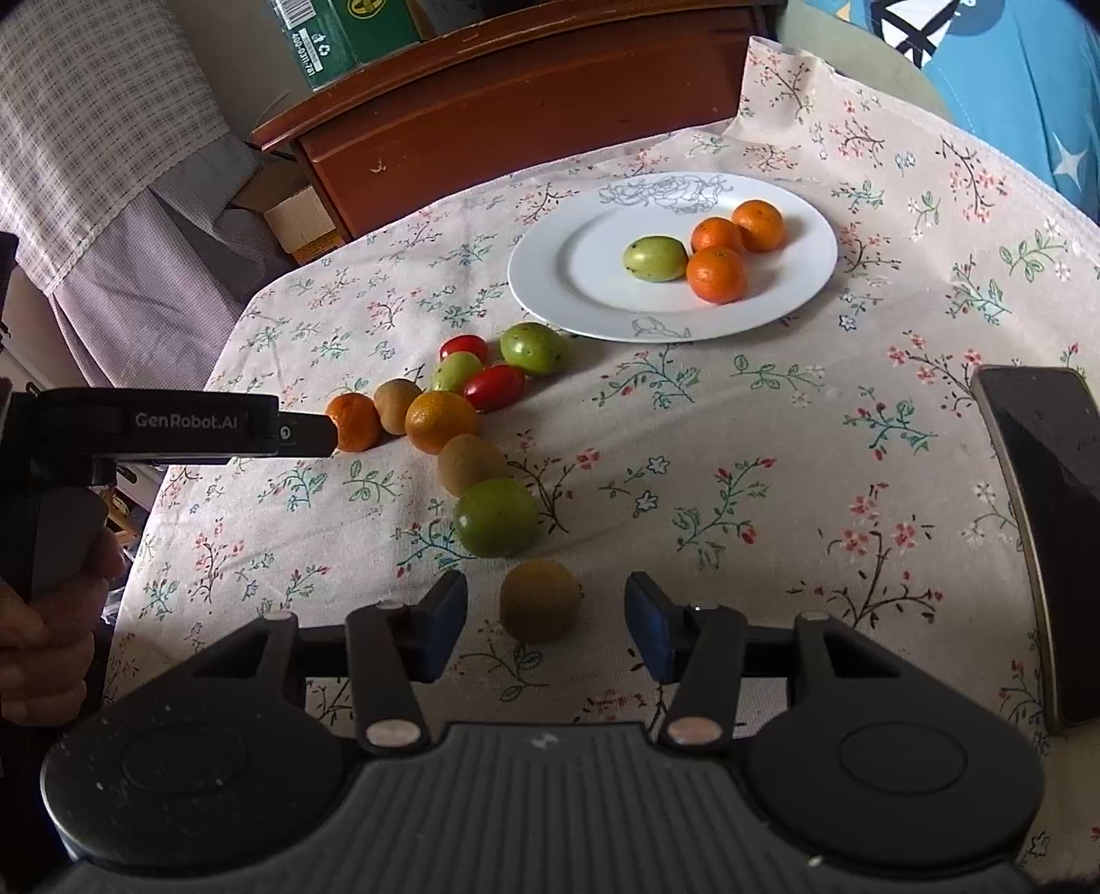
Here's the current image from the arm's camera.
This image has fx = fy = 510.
gripper aperture needed for the green fruit at (494, 514)?
3.2cm
The white plate at (567, 274) and the small orange at (757, 219): distance?
12.1cm
For this image, determine the depth of the white plate at (567, 274).
30.1cm
